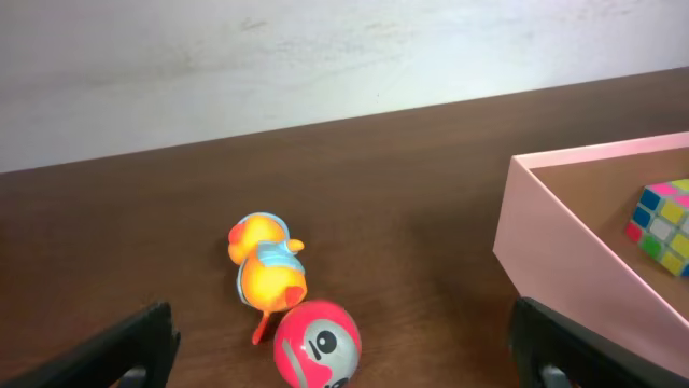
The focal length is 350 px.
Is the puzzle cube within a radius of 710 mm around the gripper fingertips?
yes
